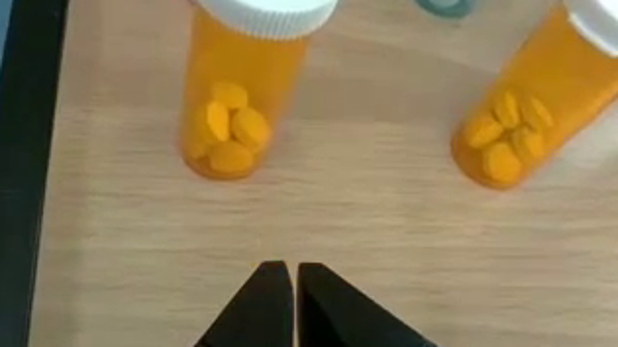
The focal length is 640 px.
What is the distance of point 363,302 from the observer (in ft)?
0.291

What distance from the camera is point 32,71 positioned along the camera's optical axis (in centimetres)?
11.3

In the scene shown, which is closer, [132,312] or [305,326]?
[305,326]

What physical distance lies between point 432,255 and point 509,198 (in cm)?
3.0

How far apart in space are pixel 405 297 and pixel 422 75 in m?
0.068

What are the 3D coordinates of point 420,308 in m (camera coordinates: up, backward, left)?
(-0.032, -0.152, -0.026)

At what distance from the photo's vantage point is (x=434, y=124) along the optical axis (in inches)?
7.07

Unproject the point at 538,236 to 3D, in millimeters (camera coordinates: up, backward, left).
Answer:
(-16, -170, -58)

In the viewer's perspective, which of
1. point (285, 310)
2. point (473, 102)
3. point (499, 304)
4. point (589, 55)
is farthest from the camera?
point (473, 102)

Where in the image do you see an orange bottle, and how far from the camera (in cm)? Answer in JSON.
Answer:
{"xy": [250, 46], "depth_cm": 11.5}

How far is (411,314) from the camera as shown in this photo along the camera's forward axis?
0.493 ft

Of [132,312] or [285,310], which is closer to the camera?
[285,310]

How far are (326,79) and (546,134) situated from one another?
0.189ft

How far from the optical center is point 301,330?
94mm

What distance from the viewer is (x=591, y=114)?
148 millimetres

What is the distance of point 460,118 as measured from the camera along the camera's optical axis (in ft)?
0.600

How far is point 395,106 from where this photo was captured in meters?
0.179

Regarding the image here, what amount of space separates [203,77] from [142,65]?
4.3 cm
